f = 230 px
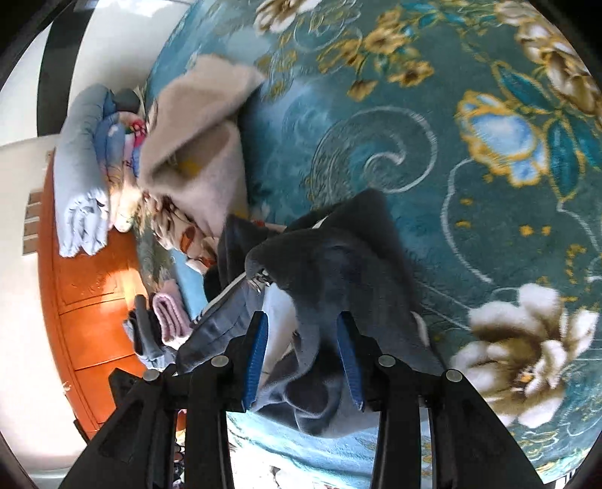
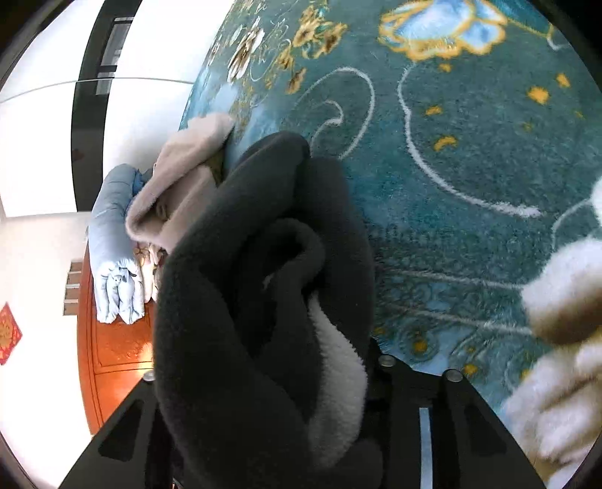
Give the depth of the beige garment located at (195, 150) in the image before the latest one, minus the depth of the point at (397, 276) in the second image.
15.8 centimetres
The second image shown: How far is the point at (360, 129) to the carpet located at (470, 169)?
approx. 7.2 centimetres
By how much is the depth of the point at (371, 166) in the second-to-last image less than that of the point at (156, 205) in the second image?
9.3 centimetres
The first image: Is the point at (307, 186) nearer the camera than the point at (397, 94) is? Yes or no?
no
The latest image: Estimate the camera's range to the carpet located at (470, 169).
approx. 7.2 centimetres
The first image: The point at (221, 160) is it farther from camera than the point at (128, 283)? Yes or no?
no
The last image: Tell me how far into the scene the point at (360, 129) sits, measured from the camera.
approx. 12.1 centimetres
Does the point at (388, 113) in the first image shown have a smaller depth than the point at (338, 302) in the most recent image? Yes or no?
no
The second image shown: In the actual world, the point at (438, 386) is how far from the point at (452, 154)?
approx. 9.5 centimetres
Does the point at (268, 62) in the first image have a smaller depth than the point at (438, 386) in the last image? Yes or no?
no
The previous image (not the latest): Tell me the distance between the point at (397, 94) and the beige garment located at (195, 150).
approx. 25.7 centimetres
